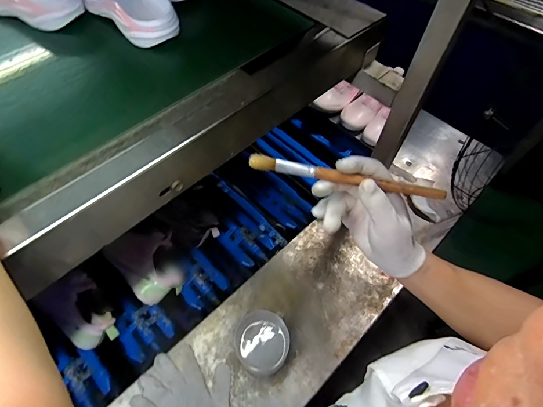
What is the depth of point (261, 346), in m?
0.555
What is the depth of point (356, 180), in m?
0.314
